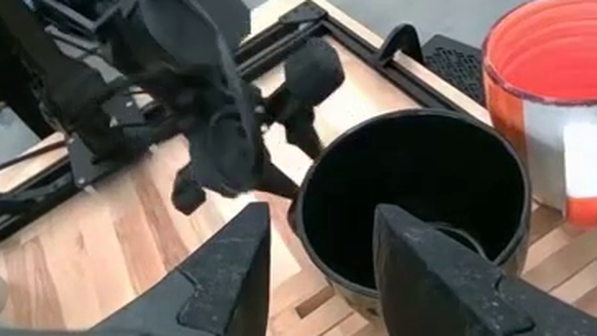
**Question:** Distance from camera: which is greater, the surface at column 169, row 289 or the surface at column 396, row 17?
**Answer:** The surface at column 396, row 17

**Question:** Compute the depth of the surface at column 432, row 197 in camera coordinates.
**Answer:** Approx. 32.3 cm

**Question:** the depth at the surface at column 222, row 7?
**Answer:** Approx. 33.2 cm

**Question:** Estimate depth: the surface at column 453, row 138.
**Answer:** Approx. 29.0 cm

